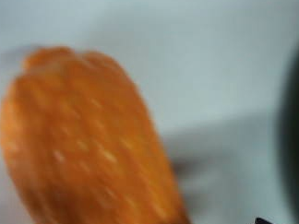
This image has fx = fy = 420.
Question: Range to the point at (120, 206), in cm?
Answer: Around 12.4cm.

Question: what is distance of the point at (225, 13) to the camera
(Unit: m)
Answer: Around 0.199m.

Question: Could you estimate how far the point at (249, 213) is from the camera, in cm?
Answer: Around 18.7cm.

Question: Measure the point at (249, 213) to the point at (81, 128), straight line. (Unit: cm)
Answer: Around 9.9cm.

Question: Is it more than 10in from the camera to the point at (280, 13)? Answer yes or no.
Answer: No.

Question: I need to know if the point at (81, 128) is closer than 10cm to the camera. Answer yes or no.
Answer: No.

